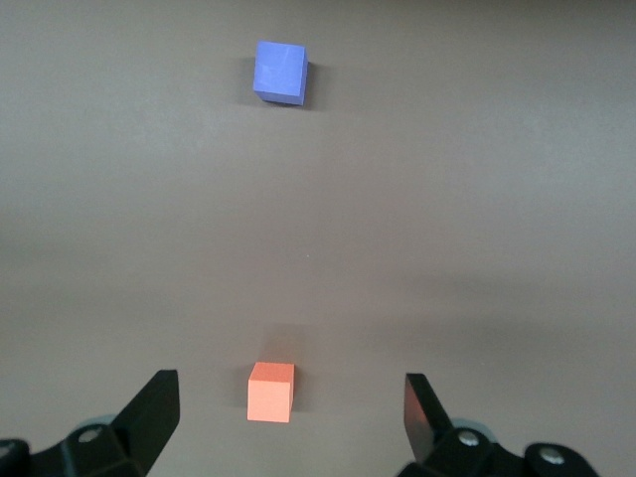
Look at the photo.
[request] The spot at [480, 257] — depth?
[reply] 56.8 centimeters.
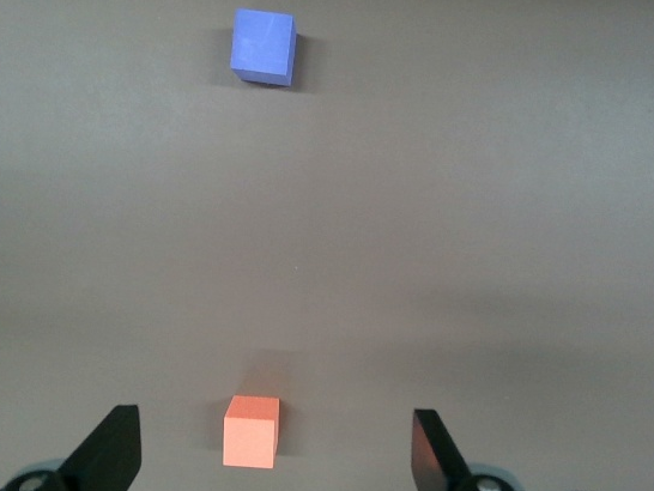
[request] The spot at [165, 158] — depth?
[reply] 55.1 centimeters.
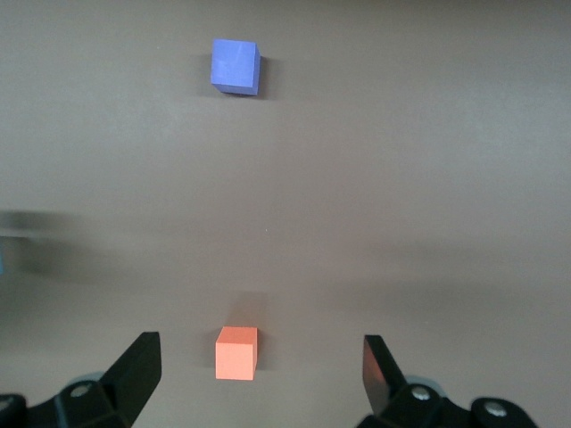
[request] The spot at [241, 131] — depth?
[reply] 55.0 centimeters.
